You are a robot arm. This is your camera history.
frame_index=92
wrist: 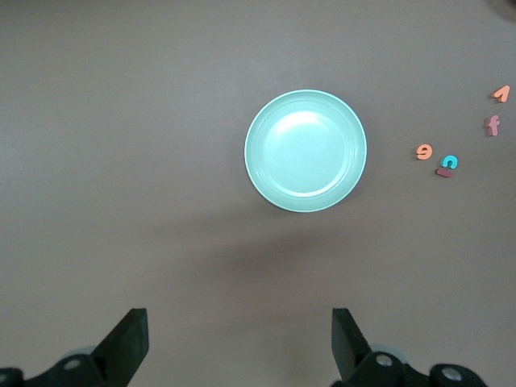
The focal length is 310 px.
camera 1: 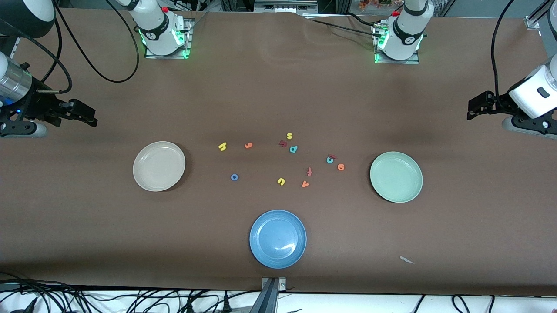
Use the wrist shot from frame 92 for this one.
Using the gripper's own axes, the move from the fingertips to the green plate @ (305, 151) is 8.5 cm to the right, 10.7 cm up and 37.2 cm forward.
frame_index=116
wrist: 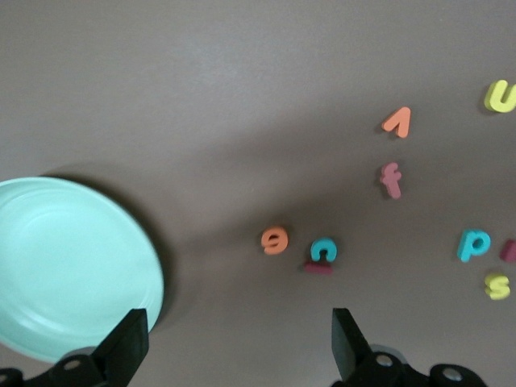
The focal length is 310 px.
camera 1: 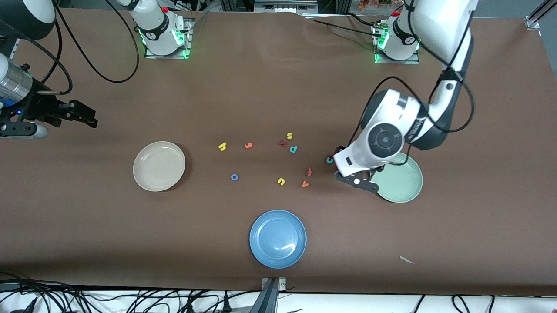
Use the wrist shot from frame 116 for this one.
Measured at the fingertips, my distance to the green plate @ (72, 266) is 22.9 cm.
